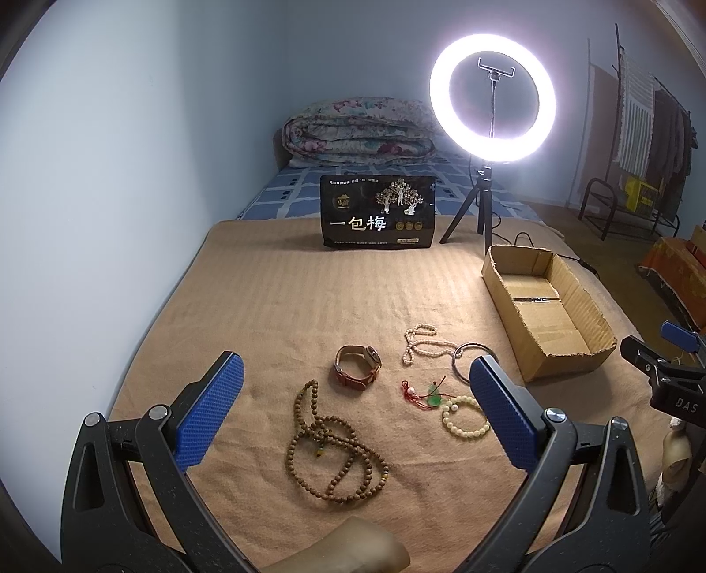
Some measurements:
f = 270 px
In terms of depth, which comes first from the camera: the surface at (548,189) or the surface at (293,276)? Use a full sentence. Checking the surface at (548,189) against the surface at (293,276), the one with less depth is the surface at (293,276).
So how far away from us is the surface at (325,196) in this picture? Use a full sentence. The depth of the surface at (325,196) is 52.0 centimeters.
Which is closer to the camera if you compare the surface at (344,173) and the surface at (480,140)? Use a full sentence. Looking at the surface at (344,173) and the surface at (480,140), the camera sits closer to the surface at (480,140).
Please report the distance between the lens and the surface at (153,112). Use a full sentence. The z-distance from the camera to the surface at (153,112) is 34.3 centimeters.
Given 67 centimeters, is the surface at (284,181) nearer the camera than that? Return a boolean. false
